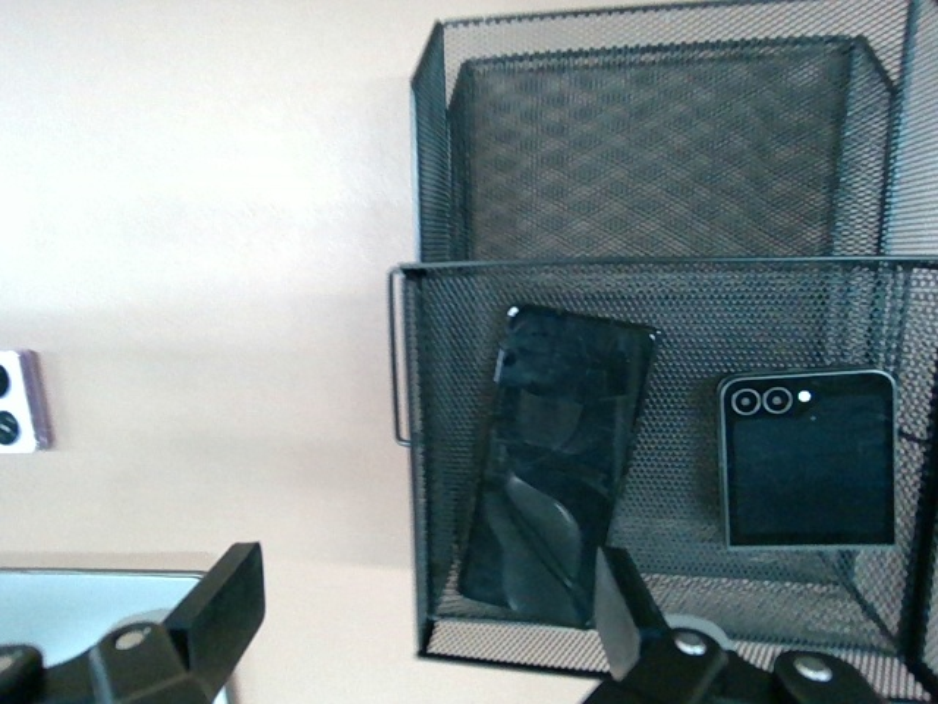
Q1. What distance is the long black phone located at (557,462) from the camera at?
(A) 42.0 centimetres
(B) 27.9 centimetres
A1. B

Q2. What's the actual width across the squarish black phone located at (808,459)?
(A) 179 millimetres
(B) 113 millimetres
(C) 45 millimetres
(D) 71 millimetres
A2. D

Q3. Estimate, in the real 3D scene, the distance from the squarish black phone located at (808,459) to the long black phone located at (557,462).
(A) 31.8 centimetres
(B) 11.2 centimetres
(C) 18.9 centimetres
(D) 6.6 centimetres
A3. B

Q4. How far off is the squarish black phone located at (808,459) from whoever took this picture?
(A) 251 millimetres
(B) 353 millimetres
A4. A

